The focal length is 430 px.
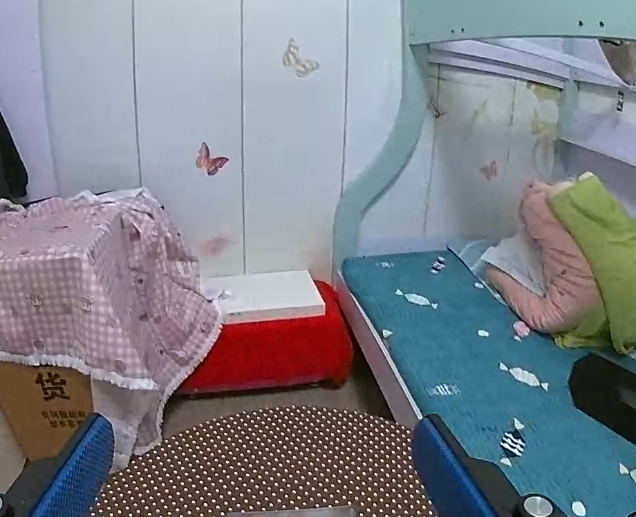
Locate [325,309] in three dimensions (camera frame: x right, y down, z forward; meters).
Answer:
(0.028, 0.185, 1.560)

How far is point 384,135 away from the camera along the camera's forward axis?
5.319 ft

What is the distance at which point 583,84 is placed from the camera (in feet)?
5.279

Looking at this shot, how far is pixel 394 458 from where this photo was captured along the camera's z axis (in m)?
0.526

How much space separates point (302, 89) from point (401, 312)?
2.840 ft

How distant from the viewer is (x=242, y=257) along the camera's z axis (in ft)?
5.517

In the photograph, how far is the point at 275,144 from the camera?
1.540m

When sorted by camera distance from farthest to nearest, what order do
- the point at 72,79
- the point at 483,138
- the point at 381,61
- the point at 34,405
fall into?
the point at 483,138
the point at 381,61
the point at 72,79
the point at 34,405

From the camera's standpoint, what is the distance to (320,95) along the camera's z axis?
150.5 cm

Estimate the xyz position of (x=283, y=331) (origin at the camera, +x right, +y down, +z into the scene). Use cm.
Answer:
(-12.0, 25.1, 145.5)

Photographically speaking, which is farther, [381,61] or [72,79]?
[381,61]

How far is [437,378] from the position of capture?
3.599ft

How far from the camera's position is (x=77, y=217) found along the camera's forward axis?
1.065m

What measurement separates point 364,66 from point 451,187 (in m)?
0.625

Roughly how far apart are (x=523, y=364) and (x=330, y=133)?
1052mm

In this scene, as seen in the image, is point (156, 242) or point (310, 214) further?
point (310, 214)

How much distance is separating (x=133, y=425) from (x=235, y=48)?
1.280 metres

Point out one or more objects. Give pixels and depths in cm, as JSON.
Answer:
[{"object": "pink checked cloth", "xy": [76, 281], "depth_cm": 84.6}, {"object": "red bench", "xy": [269, 343], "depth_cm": 145.7}, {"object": "teal cover", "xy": [504, 371], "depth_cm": 112.7}]
